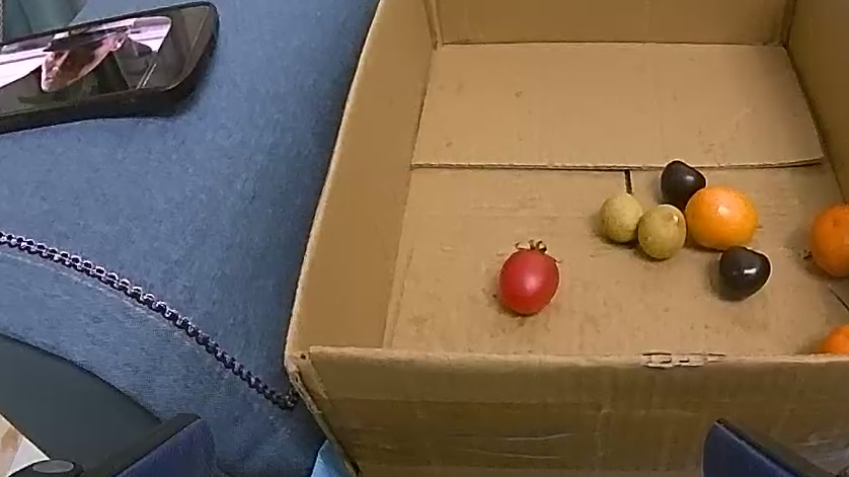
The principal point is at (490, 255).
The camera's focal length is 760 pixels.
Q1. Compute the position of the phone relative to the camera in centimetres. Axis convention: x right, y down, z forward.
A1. (-17.2, -8.9, 34.4)

